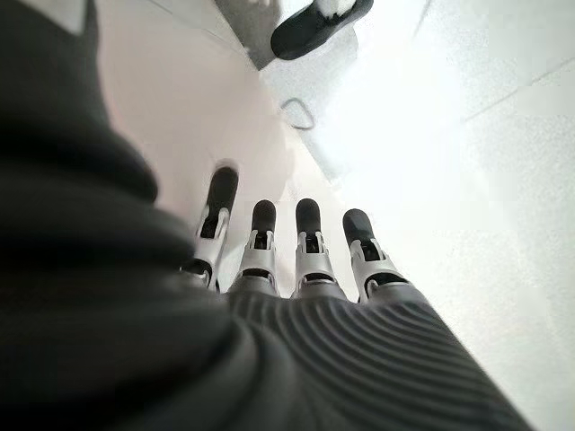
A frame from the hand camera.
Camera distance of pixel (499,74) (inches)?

Approx. 16.7 in.

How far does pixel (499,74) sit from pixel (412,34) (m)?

Approx. 0.156 m.

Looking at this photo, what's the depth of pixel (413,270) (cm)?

Approx. 56.8 cm.

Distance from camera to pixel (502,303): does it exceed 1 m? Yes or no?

No.

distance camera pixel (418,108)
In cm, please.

Approx. 46.8 cm.

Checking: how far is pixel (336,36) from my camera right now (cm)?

Approx. 46.0 cm.

